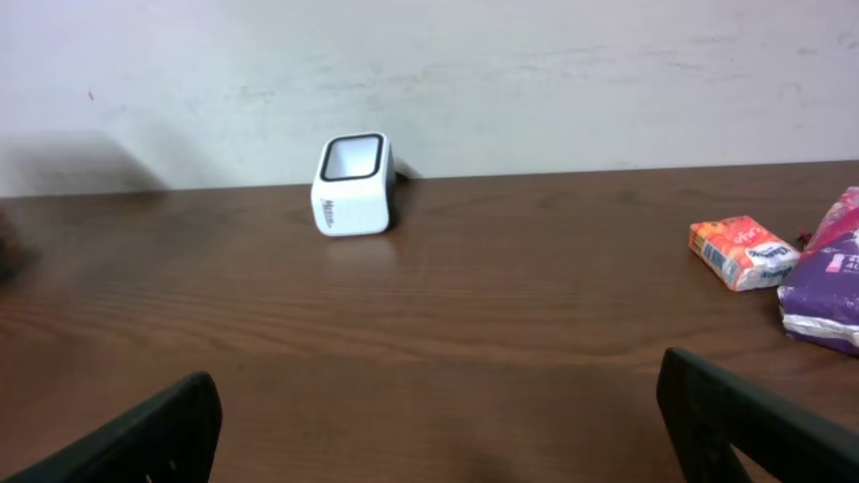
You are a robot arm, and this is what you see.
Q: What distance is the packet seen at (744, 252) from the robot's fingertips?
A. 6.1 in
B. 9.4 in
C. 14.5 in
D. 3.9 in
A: C. 14.5 in
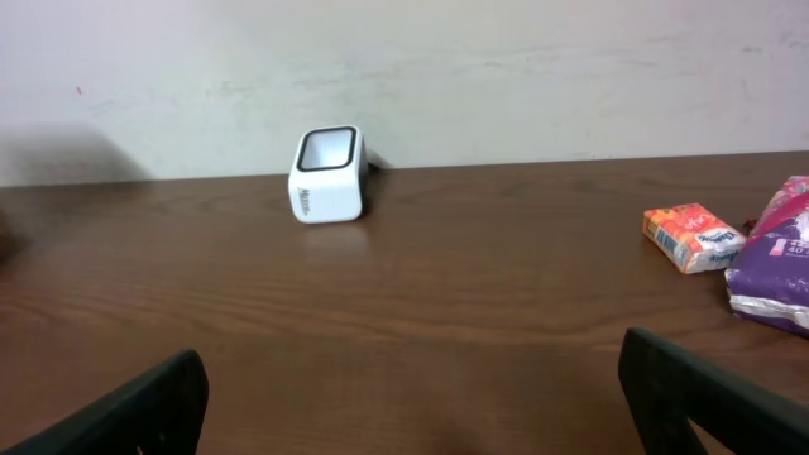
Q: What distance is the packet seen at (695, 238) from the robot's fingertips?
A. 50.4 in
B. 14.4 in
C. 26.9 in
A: B. 14.4 in
